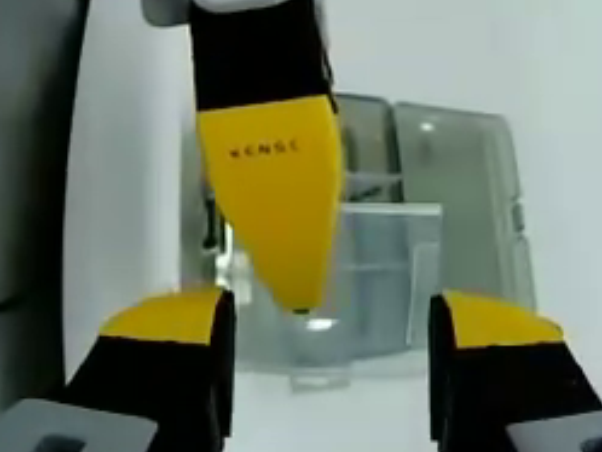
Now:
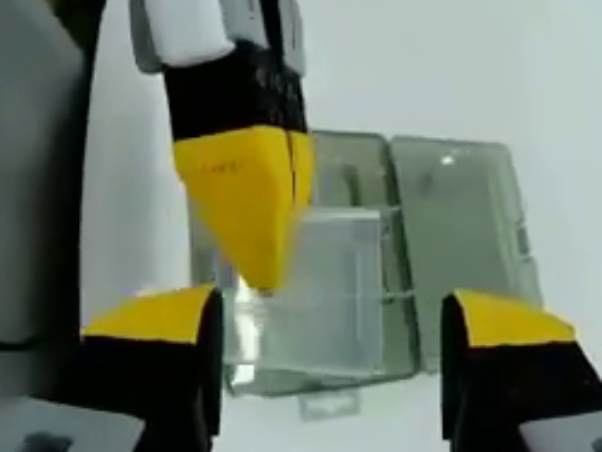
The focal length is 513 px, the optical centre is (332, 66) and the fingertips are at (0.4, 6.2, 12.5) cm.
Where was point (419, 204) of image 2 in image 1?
[419, 173]
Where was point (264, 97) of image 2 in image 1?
[319, 56]
